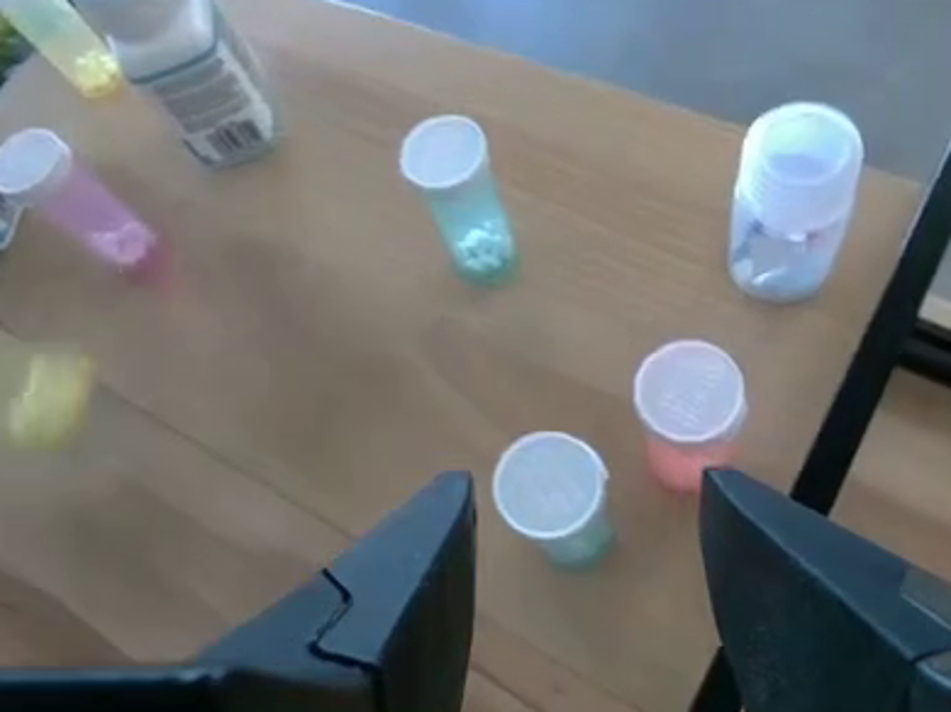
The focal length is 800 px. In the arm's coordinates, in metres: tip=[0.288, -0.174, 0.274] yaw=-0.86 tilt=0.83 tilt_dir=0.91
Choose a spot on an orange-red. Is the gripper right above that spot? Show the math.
Orange-red: pixel (686, 408)
Going straight down, the gripper lands at: (658, 629)
Offset right in the image ≈ 0.014 m
Offset up in the image ≈ 0.044 m
Image right, in the arm's axes = (cos(yaw), sin(yaw)) = (cos(-0.86), sin(-0.86)) = (0.652, -0.758)
Image up, in the arm's axes = (-sin(yaw), cos(yaw)) = (0.758, 0.652)
Move = offset right * image right + offset up * image up = 0.014 * (0.652, -0.758) + 0.044 * (0.758, 0.652) = (0.042, 0.018) m
New position = tip + move = (0.288, -0.174) + (0.042, 0.018) = (0.330, -0.156) m
Length of the move = sqrt(0.042^2 + 0.018^2) = 0.046 m
Lined up (within 0.02 m)? 0.046 >= 0.02, so no
